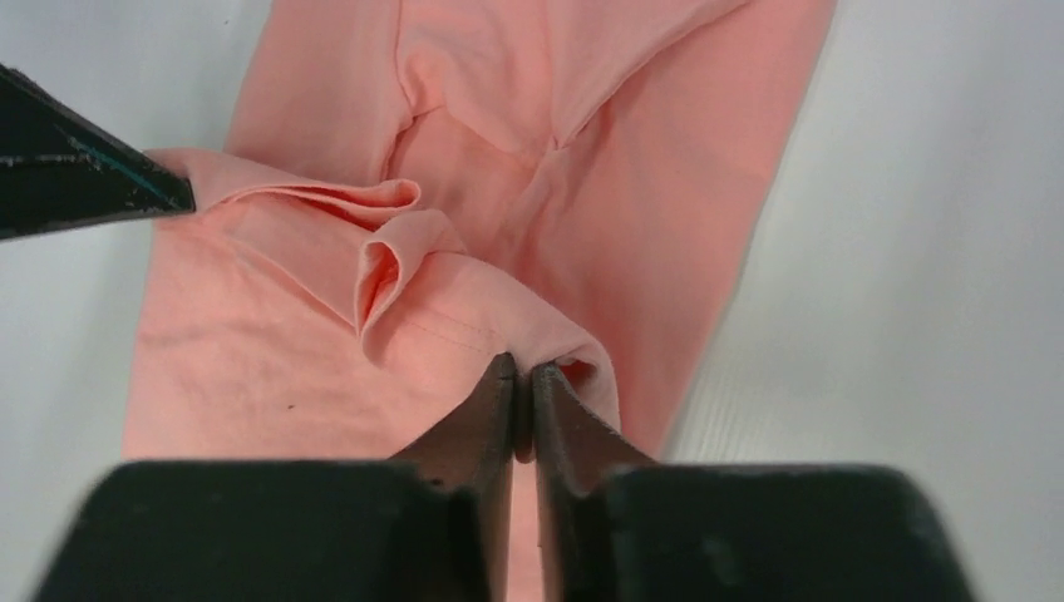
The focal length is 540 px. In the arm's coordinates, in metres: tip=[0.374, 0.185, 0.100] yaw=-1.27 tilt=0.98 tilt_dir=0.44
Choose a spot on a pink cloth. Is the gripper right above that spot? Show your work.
Pink cloth: at (518, 151)
Spot straight below the gripper: (569, 357)
Gap right in the image ~ -0.018 m
Gap up in the image ~ 0.085 m
Image right, in the arm's axes = (cos(yaw), sin(yaw)) = (cos(-1.27), sin(-1.27)) = (0.296, -0.955)
Image up, in the arm's axes = (-sin(yaw), cos(yaw)) = (0.955, 0.296)
Move = gap right * image right + gap up * image up = -0.018 * (0.296, -0.955) + 0.085 * (0.955, 0.296) = (0.076, 0.042) m
Target = tip + move = (0.374, 0.185) + (0.076, 0.042) = (0.450, 0.227) m
Length of the move = sqrt(0.076**2 + 0.042**2) = 0.087 m
Lined up (within 0.02 m)? 0.087 >= 0.02, so no
